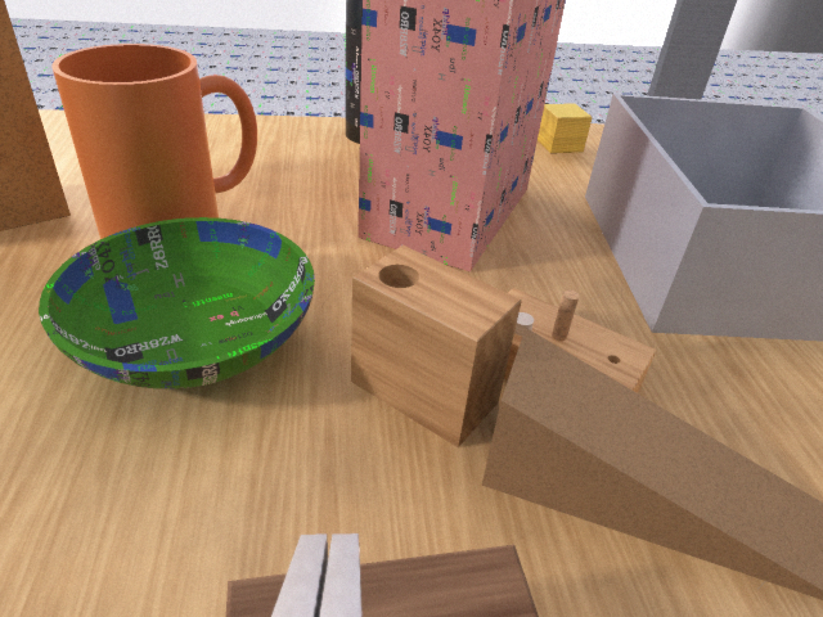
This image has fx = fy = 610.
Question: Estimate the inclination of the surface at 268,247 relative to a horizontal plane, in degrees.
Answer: 68 degrees

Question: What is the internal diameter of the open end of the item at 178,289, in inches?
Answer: 4.6 inches

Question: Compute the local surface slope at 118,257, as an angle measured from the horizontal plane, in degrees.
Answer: 63 degrees

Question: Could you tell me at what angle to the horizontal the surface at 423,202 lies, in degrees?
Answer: 90 degrees

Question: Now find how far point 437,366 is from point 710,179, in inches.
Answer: 12.8 inches

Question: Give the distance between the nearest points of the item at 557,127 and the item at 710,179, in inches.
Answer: 3.1 inches

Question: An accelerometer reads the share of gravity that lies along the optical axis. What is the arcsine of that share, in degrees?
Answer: 38 degrees

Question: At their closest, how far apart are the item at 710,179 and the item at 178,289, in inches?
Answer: 7.4 inches

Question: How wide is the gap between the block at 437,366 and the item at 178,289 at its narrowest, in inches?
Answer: 1.0 inches

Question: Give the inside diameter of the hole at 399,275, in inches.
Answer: 0.7 inches

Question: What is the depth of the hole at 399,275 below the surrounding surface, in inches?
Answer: 0.4 inches

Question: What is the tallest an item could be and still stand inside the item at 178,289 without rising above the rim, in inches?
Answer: 1.2 inches

